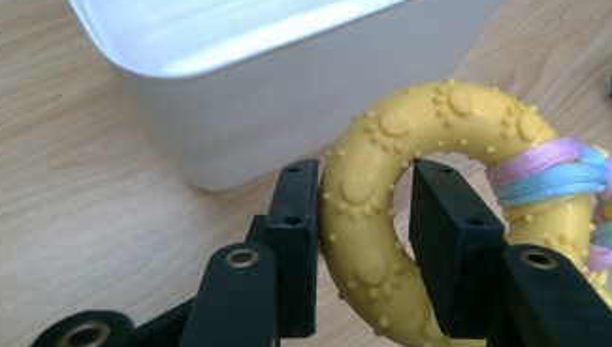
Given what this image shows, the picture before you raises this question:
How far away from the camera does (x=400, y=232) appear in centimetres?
29.7

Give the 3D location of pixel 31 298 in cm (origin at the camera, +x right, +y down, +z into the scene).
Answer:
(-17.1, 7.8, 26.3)

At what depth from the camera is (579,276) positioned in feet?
0.210

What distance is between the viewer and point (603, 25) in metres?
0.396

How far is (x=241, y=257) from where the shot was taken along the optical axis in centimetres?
7.4

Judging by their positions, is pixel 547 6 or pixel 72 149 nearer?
pixel 72 149

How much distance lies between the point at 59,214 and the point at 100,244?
3.7 cm

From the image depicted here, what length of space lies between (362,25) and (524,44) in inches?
10.63

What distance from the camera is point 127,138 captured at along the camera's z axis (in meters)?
0.312

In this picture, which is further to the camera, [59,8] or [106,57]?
[59,8]

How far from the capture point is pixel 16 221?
28.1 centimetres

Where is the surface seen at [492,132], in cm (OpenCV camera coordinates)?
(4.5, -1.0, 9.6)

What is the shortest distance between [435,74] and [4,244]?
1.046ft

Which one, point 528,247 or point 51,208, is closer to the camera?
point 528,247

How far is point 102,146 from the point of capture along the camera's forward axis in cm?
30.7

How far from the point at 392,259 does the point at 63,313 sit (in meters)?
0.248

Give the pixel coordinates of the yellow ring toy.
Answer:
(398, 227)

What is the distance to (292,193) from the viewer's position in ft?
0.297
